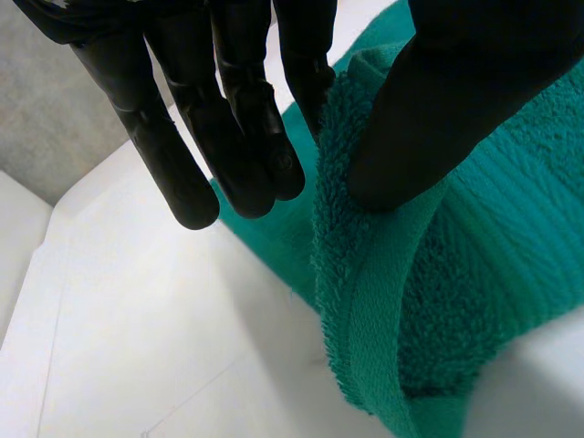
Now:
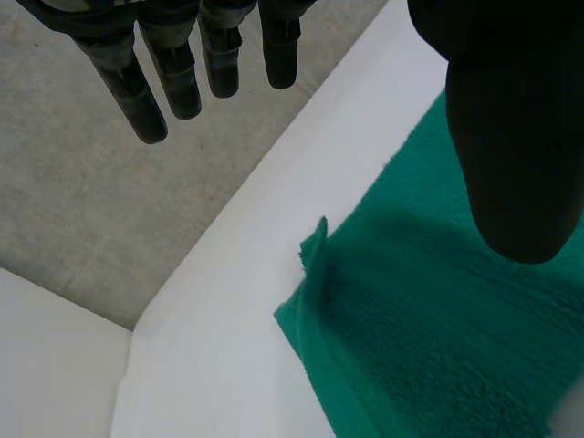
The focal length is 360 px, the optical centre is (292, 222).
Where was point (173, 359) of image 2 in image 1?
[104, 230]
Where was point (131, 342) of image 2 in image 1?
[51, 217]
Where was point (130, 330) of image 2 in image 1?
[51, 205]
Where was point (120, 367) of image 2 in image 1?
[36, 237]
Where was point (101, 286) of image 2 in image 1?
[23, 148]
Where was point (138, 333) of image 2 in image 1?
[60, 210]
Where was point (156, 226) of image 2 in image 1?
[100, 97]
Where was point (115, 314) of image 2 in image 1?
[35, 184]
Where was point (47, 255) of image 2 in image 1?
out of view
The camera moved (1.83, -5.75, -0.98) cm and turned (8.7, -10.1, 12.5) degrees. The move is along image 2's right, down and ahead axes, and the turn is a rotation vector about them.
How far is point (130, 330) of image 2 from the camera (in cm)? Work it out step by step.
Match in image 1: (51, 205)
Lens distortion: small
Without the rotation = (51, 205) rotated by (-8.7, 10.1, -12.5) degrees = (139, 301)
Parallax in y = 301 − 330 = -29 px
Pixels from centre = 301 − 222 = 79 px
Depth = (focal length × move down − pixels from centre × move ahead) / parallax = (360 × (-5.75) − 79 × (-0.98)) / (-29) = (-2070 − (-77.42)) / (-29) = -1992.58 / (-29) = 68.7 cm
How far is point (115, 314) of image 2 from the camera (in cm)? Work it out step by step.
Match in image 1: (35, 184)
Lens distortion: small
Without the rotation = (35, 184) rotated by (-8.7, 10.1, -12.5) degrees = (123, 284)
Parallax in y = 284 − 314 = -30 px
Pixels from centre = 284 − 222 = 62 px
Depth = (focal length × move down − pixels from centre × move ahead) / parallax = (360 × (-5.75) − 62 × (-0.98)) / (-30) = (-2070 − (-60.76)) / (-30) = -2009.24 / (-30) = 67.0 cm
